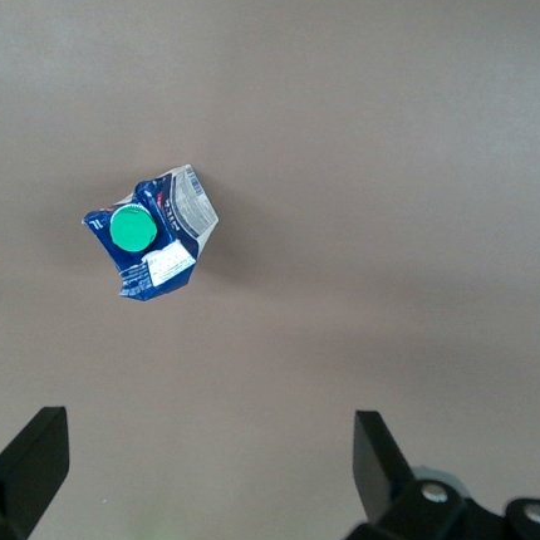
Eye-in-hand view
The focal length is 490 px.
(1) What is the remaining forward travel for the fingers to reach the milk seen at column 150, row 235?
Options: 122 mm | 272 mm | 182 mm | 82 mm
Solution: 182 mm
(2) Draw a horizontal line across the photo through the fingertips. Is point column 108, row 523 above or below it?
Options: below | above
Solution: below
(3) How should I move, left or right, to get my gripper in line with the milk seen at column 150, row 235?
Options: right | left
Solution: left
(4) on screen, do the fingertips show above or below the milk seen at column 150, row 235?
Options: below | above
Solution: below
